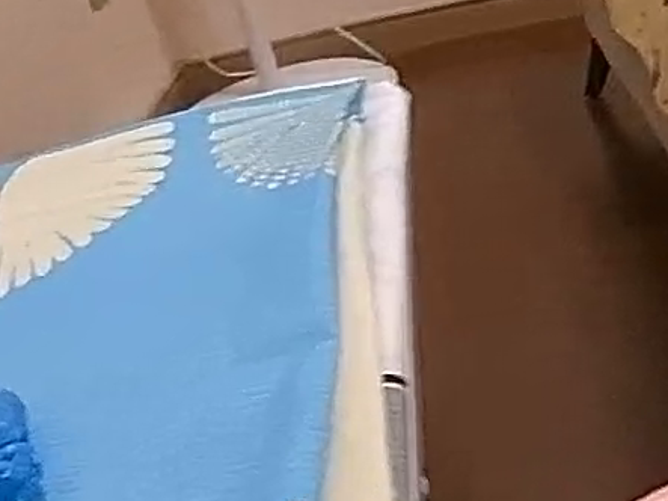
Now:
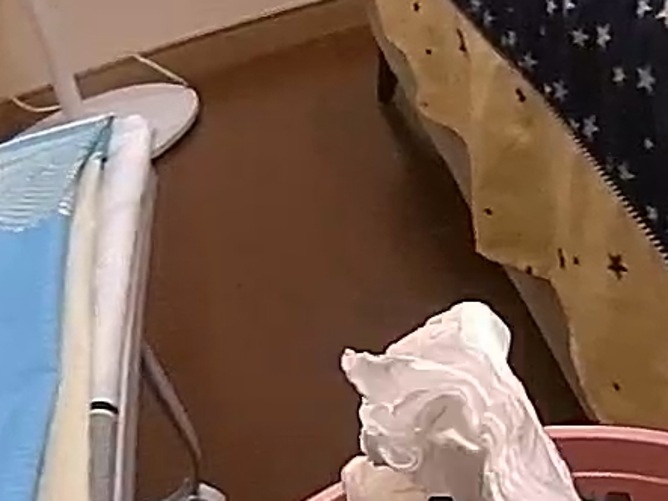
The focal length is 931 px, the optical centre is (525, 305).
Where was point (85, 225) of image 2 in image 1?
[353, 188]
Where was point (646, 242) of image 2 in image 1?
out of view
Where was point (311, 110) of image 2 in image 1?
[513, 99]
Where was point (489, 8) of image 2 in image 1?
out of view
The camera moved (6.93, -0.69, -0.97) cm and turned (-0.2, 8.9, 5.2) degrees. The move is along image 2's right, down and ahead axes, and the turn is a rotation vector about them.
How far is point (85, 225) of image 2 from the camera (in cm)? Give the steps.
Same point in image 1: (353, 188)
Lens distortion: too large to triangulate
Depth ≈ 44.4 cm
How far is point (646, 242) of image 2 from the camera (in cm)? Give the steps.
Same point in image 1: out of view, so can't triangulate
Depth ≈ 38.6 cm
